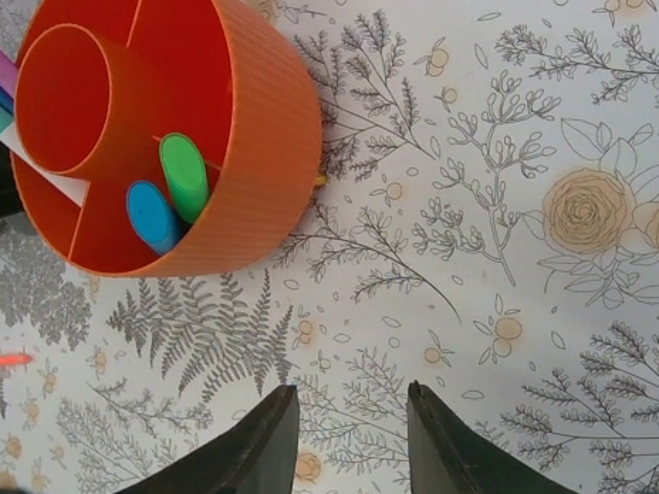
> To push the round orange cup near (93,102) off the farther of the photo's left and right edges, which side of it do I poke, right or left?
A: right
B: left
B: left
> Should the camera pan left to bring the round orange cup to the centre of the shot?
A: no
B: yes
B: yes
